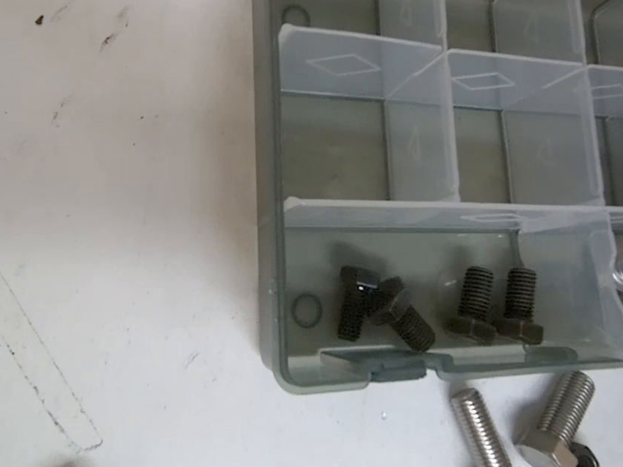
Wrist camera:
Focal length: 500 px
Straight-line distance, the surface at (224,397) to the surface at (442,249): 13.3cm.
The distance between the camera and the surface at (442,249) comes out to 27.2cm.
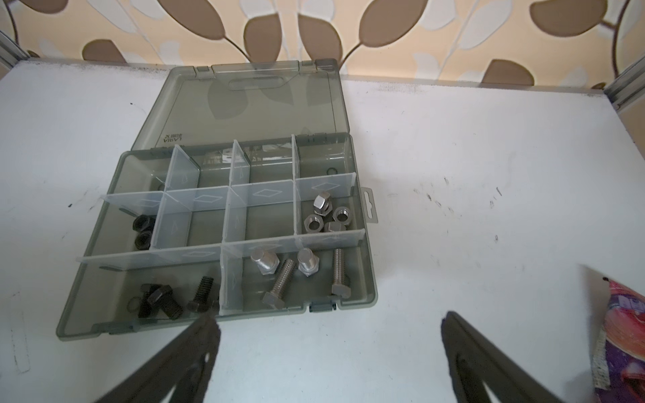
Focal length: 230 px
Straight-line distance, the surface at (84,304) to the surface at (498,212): 48.8cm.
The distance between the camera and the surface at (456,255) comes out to 27.8cm.
